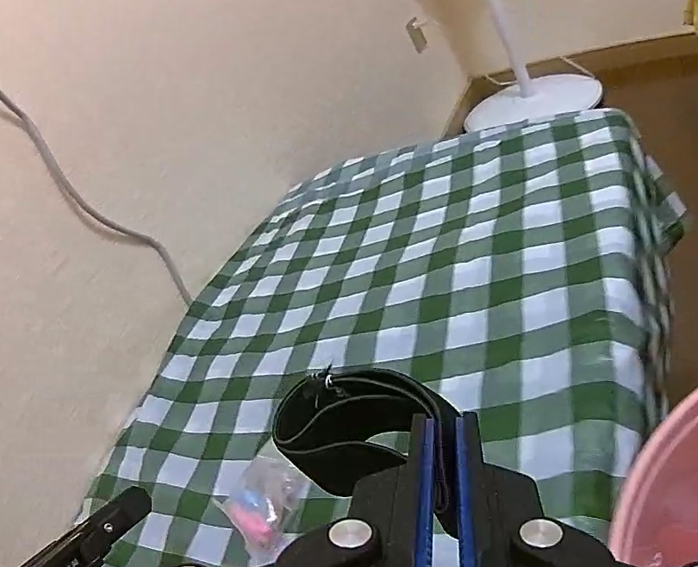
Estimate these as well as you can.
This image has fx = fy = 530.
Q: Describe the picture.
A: A gripper holds a looped black band above a table covered with a green and white checkered cloth, with a small clear plastic bag and part of a pink container nearby.
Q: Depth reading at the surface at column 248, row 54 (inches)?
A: 30in.
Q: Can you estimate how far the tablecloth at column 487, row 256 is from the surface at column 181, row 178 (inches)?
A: 16in.
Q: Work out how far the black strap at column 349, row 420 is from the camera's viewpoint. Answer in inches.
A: 6in.
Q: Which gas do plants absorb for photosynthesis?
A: Plants absorb carbon dioxide for photosynthesis.
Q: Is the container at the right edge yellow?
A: No, the container at the right edge is pink.
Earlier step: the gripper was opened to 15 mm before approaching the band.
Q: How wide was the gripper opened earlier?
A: It was opened to 15 mm.
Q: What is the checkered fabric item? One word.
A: Tablecloth
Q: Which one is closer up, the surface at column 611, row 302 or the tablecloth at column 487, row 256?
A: The surface at column 611, row 302.
